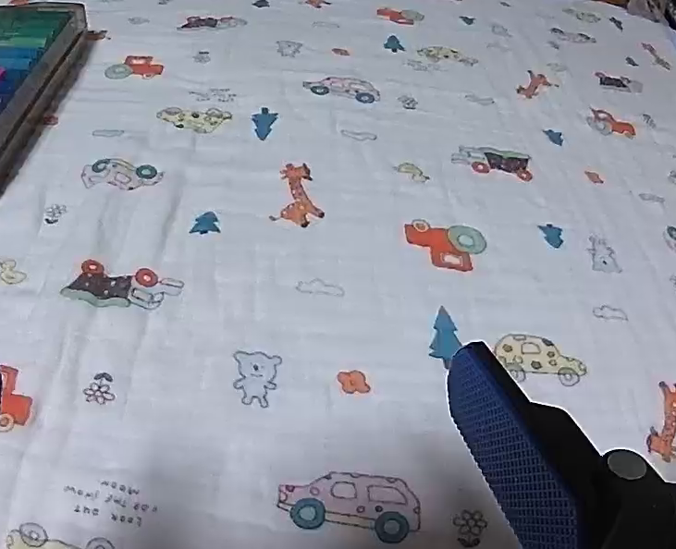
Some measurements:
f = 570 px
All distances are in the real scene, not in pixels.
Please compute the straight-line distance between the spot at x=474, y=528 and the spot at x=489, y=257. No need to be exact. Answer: approx. 14 cm
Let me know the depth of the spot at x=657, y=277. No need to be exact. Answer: approx. 30 cm
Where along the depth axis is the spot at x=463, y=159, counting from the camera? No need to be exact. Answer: approx. 35 cm
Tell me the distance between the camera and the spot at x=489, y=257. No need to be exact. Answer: approx. 30 cm
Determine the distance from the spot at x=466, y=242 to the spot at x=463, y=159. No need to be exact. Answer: approx. 7 cm
